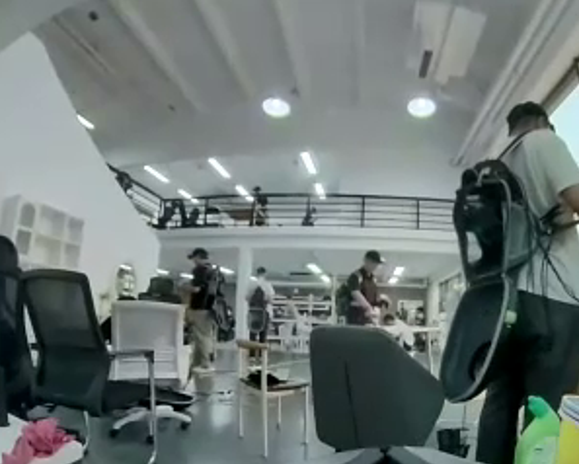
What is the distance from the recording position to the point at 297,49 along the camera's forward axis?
5.453 meters

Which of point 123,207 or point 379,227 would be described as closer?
point 123,207

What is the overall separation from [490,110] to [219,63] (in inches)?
202.71

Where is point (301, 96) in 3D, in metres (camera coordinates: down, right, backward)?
(-2.941, 0.145, -6.501)

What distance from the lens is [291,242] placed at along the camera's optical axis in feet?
20.288

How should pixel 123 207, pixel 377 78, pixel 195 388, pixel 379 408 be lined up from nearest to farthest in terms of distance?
pixel 379 408 → pixel 195 388 → pixel 123 207 → pixel 377 78

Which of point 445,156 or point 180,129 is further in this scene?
point 180,129

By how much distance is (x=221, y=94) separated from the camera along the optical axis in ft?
22.265

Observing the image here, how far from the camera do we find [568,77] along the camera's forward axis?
276.1 cm

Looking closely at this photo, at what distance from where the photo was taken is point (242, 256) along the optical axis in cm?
644.2

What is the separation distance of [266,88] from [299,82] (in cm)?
84.8

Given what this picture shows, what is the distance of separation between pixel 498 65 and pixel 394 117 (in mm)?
2462

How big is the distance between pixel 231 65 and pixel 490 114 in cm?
493.7

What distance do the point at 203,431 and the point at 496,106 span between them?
18.619ft

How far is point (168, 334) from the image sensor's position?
1835 mm

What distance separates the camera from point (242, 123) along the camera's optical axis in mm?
7028

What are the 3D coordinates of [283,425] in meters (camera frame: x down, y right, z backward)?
(1.390, -0.119, -1.907)

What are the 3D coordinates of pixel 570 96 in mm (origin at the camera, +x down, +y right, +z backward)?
(-2152, 3559, -2819)

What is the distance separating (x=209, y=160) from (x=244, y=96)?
170.1 centimetres

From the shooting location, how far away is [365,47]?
194.05 inches

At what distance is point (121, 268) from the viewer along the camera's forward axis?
4422 millimetres

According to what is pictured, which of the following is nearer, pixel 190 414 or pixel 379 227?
pixel 190 414

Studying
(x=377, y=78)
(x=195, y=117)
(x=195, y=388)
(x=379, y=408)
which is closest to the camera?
(x=379, y=408)
